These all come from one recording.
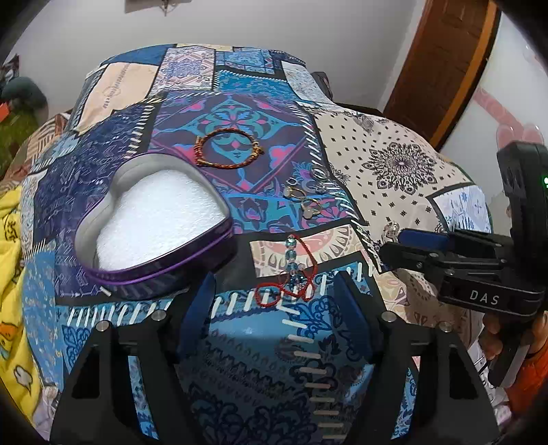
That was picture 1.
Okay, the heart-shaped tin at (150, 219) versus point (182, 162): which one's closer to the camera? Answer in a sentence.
Between the heart-shaped tin at (150, 219) and point (182, 162), the one more in the foreground is the heart-shaped tin at (150, 219).
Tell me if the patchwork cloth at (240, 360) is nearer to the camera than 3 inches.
No
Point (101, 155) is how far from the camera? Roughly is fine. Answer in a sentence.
The distance from the camera to point (101, 155) is 6 inches.
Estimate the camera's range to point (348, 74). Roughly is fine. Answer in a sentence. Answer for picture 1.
The distance between the lens and point (348, 74) is 56 inches.
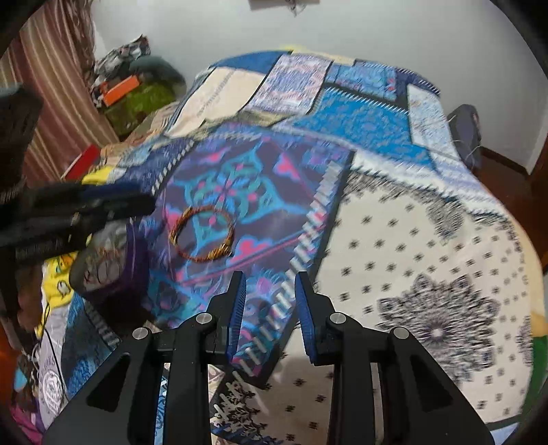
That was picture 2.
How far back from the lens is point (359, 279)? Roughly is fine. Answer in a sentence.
The distance between the camera and point (359, 279) comes out to 6 inches.
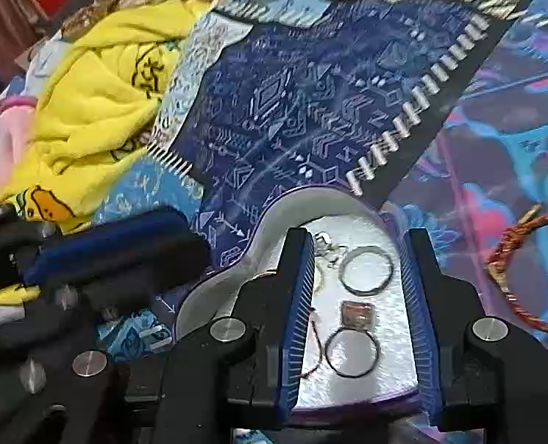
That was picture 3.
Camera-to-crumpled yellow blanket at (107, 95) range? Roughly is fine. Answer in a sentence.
The distance between the camera and the crumpled yellow blanket at (107, 95) comes out to 18 inches.
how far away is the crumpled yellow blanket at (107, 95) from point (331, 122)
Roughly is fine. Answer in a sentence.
distance from point (331, 122) to the crumpled yellow blanket at (107, 95) is roughly 12 inches
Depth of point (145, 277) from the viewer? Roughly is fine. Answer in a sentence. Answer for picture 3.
From where the picture was taken, point (145, 277) is about 5 inches away.
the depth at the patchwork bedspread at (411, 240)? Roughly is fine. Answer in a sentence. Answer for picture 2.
The estimated depth of the patchwork bedspread at (411, 240) from the camera is 6 inches.
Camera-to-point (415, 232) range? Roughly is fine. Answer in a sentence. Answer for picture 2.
The z-distance from the camera to point (415, 232) is 6 inches.
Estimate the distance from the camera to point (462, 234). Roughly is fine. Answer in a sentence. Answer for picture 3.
The distance between the lens and point (462, 234) is 7 inches.
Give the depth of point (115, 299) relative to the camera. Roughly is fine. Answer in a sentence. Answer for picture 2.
The picture puts point (115, 299) at a depth of 6 inches.
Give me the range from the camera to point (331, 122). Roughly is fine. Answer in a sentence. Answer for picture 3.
From where the picture was taken, point (331, 122) is about 10 inches away.
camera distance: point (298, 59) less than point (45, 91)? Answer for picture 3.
Yes
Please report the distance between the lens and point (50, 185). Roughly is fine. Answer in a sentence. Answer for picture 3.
Point (50, 185) has a depth from the camera of 17 inches.
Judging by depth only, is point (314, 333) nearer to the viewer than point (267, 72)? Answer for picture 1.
Yes
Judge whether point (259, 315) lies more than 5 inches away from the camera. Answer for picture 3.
No
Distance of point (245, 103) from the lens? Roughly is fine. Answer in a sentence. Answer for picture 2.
Point (245, 103) is at a depth of 19 inches.
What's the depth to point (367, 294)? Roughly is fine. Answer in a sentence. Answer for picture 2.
The range from the camera to point (367, 294) is 6 inches.
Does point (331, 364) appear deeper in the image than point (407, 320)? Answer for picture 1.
No
